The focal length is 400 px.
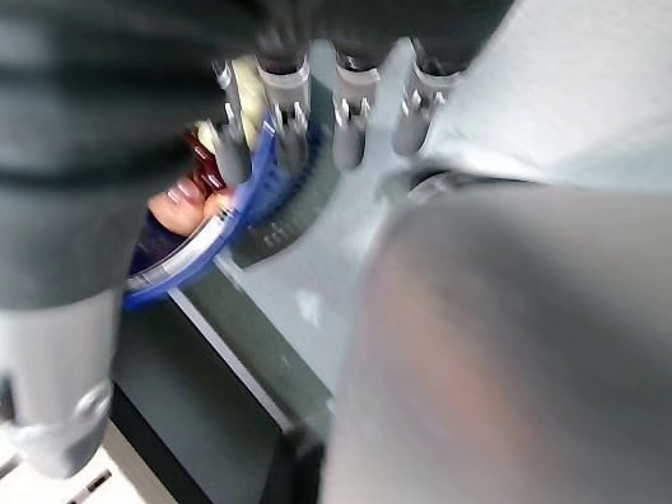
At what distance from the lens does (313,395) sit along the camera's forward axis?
29.43 inches

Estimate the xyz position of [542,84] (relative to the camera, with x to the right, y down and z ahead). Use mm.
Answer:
(297, -239, 612)

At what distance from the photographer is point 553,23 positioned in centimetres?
60.2

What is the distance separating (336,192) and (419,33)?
0.615m

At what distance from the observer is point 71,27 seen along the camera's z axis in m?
0.038

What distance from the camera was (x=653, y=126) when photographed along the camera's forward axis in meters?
0.588

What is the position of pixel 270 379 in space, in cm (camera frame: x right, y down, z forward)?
(-12.7, 25.0, 76.6)

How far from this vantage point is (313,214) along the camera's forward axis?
2.308 ft

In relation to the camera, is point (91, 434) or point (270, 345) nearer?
point (91, 434)

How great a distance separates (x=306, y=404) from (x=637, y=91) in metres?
0.714

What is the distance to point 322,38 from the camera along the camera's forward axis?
7.6cm

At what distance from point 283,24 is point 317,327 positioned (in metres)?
0.692

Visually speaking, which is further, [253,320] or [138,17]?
[253,320]

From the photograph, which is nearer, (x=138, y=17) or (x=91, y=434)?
(x=138, y=17)

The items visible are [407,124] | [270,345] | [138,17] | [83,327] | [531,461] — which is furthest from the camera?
[270,345]

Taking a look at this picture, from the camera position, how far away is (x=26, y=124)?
1.58 inches

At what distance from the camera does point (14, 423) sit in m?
0.074

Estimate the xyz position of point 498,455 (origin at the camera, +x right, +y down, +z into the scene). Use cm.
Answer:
(5.0, 6.3, 12.4)

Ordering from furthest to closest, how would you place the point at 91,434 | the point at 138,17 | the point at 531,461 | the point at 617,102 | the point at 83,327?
the point at 617,102 → the point at 531,461 → the point at 91,434 → the point at 83,327 → the point at 138,17

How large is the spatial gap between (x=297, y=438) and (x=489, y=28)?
0.791 meters

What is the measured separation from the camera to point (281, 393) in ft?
2.505

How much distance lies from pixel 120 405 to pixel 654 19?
79.0 centimetres

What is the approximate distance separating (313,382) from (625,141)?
24.33 inches
